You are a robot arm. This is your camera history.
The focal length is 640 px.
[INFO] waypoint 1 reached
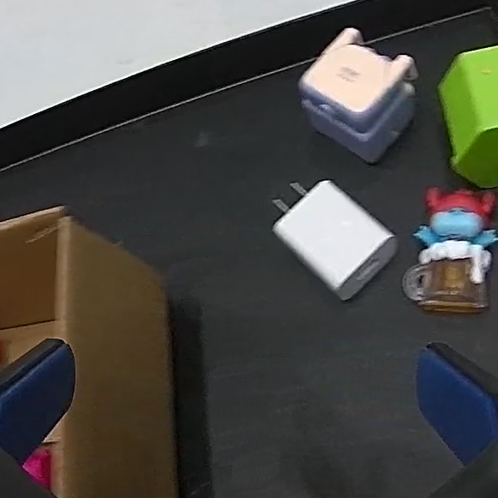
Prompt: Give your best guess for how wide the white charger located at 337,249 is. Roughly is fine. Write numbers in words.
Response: Five centimetres.

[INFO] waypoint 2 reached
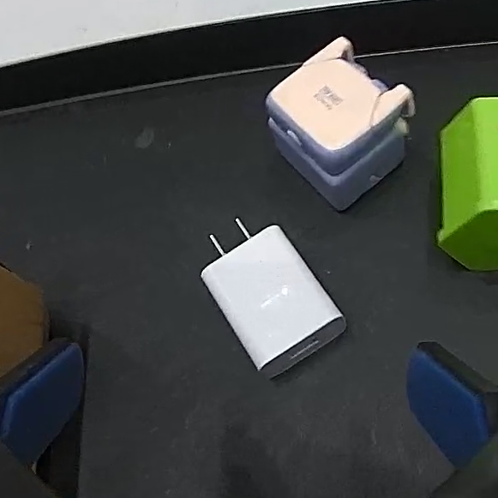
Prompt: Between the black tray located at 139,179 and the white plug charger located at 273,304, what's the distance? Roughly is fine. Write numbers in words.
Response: Ten centimetres.

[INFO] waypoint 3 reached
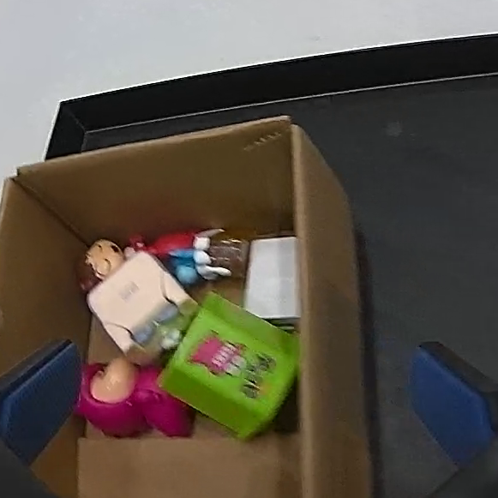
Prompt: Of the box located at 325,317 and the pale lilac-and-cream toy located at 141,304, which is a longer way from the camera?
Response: The pale lilac-and-cream toy.

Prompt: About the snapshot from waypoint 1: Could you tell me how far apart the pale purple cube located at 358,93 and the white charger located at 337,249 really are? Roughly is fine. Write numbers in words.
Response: Eight centimetres.

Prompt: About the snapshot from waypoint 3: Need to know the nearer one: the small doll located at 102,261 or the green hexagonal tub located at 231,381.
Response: The green hexagonal tub.

